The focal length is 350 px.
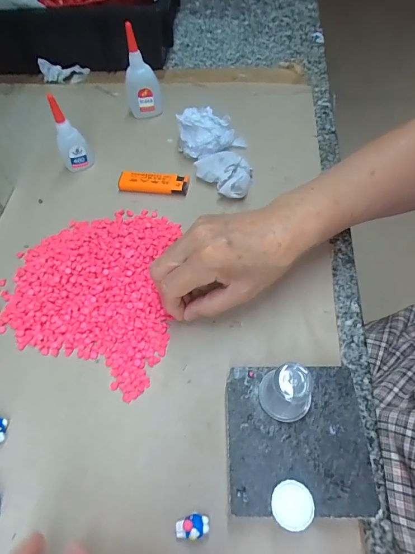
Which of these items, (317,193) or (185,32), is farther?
(185,32)

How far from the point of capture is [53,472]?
0.847 ft

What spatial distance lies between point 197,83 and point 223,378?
1.495ft

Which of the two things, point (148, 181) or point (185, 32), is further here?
point (185, 32)

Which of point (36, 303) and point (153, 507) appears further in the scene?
point (36, 303)

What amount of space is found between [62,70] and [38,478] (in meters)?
0.566

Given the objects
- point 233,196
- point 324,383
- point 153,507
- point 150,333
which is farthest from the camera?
point 233,196

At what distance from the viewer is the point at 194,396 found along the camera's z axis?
0.285 meters

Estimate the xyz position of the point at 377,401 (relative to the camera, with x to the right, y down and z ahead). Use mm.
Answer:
(161, 118, 328)

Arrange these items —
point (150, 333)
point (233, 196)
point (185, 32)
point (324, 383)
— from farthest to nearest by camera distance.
point (185, 32) > point (233, 196) > point (150, 333) > point (324, 383)

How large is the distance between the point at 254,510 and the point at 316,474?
4.8 centimetres

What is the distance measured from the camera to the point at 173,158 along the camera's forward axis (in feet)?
1.433

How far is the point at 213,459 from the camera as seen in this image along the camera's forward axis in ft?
0.856

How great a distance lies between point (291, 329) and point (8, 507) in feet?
0.837

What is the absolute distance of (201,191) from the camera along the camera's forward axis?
406 mm

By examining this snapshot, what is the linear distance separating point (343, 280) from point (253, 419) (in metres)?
0.166

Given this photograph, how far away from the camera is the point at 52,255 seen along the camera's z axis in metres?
0.340

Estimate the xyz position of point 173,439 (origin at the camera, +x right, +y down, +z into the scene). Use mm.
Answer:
(-26, 125, 269)

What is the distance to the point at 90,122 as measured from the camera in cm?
49.2

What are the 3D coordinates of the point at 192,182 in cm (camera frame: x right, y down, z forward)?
(-1.8, -11.1, 40.7)

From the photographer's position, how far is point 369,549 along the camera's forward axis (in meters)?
0.234

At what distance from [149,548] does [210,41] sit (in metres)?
0.726

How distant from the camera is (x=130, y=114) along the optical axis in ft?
1.626
